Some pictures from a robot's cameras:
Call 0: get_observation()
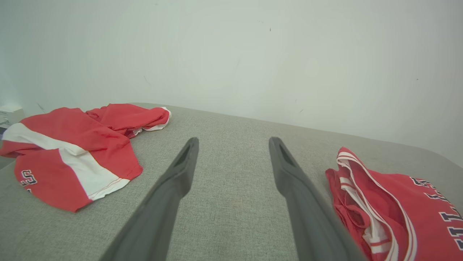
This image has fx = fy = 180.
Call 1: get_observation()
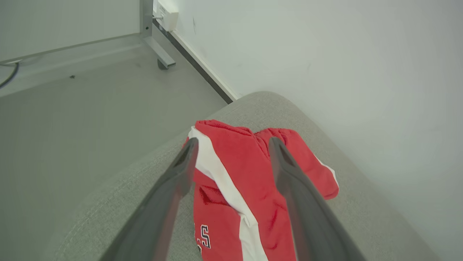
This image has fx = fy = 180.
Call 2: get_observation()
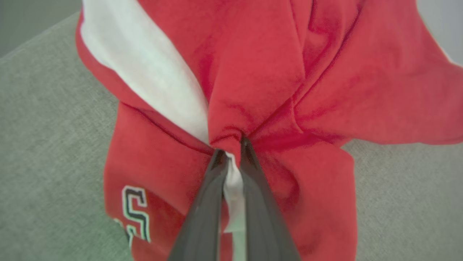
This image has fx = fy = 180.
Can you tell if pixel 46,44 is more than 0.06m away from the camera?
yes

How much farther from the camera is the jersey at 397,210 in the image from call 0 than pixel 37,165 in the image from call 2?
0.134m

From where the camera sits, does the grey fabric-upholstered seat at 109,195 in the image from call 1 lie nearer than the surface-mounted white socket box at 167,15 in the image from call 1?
yes

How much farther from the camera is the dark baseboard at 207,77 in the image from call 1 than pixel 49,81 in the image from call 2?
0.595m

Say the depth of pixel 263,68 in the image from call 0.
~0.588m

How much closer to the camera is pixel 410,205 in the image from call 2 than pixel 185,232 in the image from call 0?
0.060m

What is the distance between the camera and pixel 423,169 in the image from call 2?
~0.139m

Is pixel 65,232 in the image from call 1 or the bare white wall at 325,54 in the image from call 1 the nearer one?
pixel 65,232 in the image from call 1

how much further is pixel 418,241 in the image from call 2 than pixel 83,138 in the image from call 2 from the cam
~0.045m

